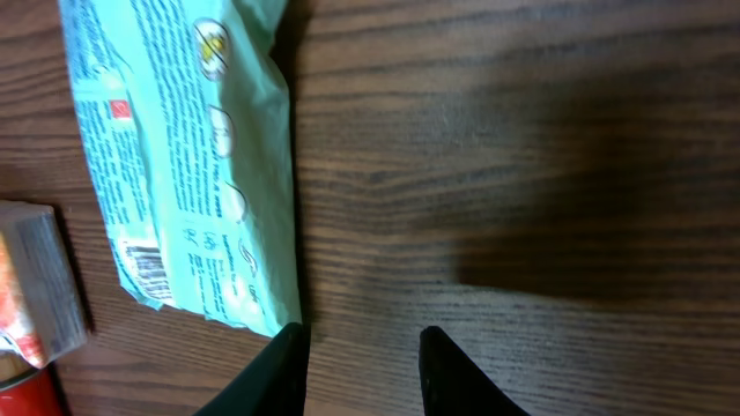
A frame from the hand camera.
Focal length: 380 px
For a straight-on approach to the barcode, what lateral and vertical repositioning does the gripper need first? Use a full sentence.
The horizontal and vertical correction to target the barcode is 7.7 centimetres left and 0.2 centimetres up.
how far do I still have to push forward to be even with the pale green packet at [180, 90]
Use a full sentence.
In the pointing direction, the distance still to close between the jaws and the pale green packet is 2.9 centimetres.
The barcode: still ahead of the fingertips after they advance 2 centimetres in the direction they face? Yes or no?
yes
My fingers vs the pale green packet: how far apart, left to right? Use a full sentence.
Compared with the fingertips, the pale green packet sits off to the side by 4.9 centimetres left.
